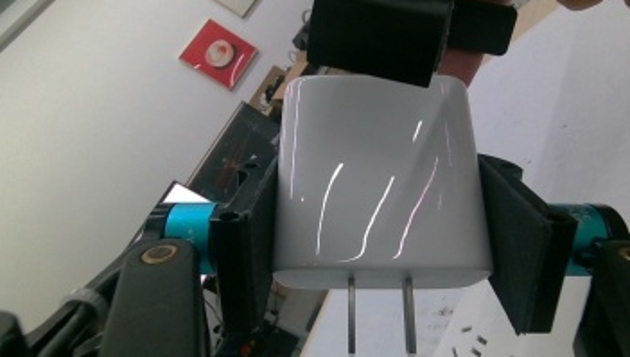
Is the gap between the camera and the surface at <241, 52> smaller than 7 metres? Yes.
Is the gap between the camera and the charger located at <377, 185> smaller than 0.14 metres? Yes.
Is the gap between the camera and the surface at <67, 216> smaller than 2 metres? No.
